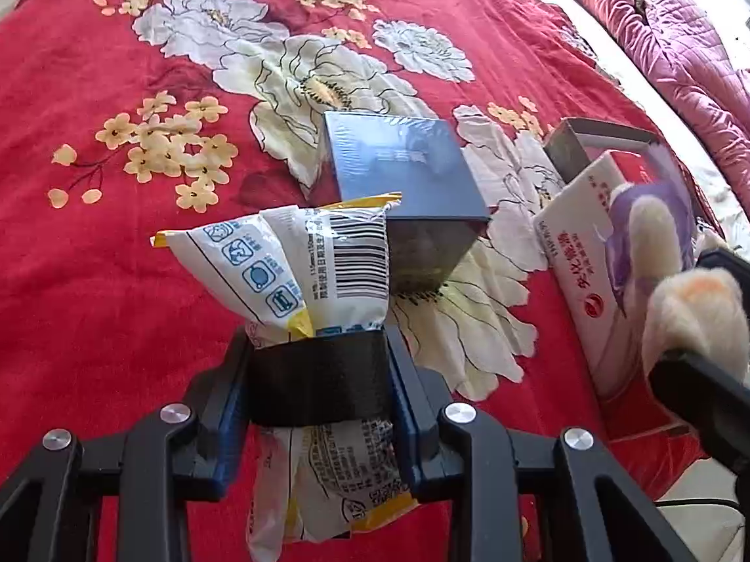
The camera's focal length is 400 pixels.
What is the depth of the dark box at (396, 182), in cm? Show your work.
True size: about 10.2 cm
Edge pixels: (332, 111), (463, 256)
Size in pixels = sqrt((463 - 332)^2 + (256 - 111)^2) = 195 px
Distance = focal length * true size / size in pixels = 400 * 10.2 / 195 = 20.9 cm
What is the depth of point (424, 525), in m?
0.155
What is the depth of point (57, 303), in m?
0.163
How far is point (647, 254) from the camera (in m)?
0.093
